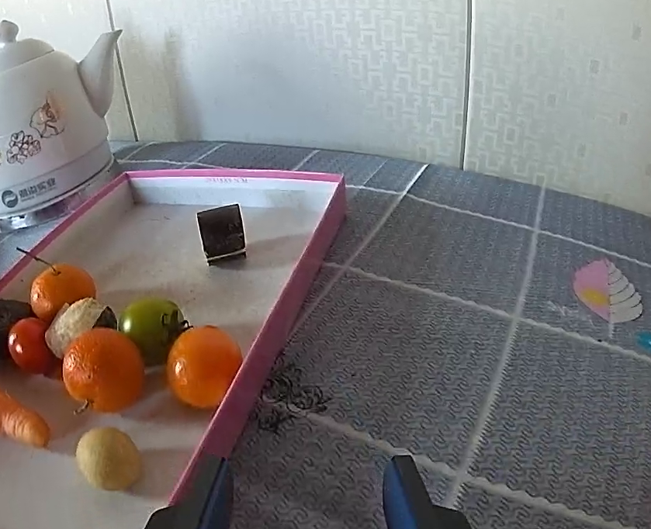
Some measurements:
What's the camera's distance to the grey checked tablecloth seen at (551, 382)? Roughly is fine. Reply in plain English. Answer: Maybe 8 inches.
Work out how far the white flowered kettle seen at (39, 133) is from the camera's viewpoint. Roughly is fine. Reply in plain English. Answer: The camera is 14 inches from the white flowered kettle seen at (39, 133).
How far back from the lens is the small yellow fruit seen at (109, 457)? Roughly is fine. Reply in plain English. Answer: Around 6 inches.
Need depth of the pink-rimmed white tray seen at (310, 257) from the camera. Roughly is fine. Reply in plain English. Answer: I'd say 10 inches.
What's the camera's distance to the dark-skinned cut chunk seen at (223, 233)? Roughly is fine. Reply in plain English. Answer: Roughly 11 inches.
How far does the camera sit from the carrot seen at (5, 412)? Roughly is fine. Reply in plain English. Answer: It's 7 inches away.
I'm wondering how far the white flowered kettle seen at (39, 133) is from the carrot seen at (5, 412). Roughly is fine. Reply in plain English. Answer: About 11 inches.
Give me the direct distance from the dark-skinned cut chunk seen at (223, 233) to the small yellow fruit seen at (109, 457). Roughly is fine. Reply in plain English. Answer: That's roughly 6 inches.
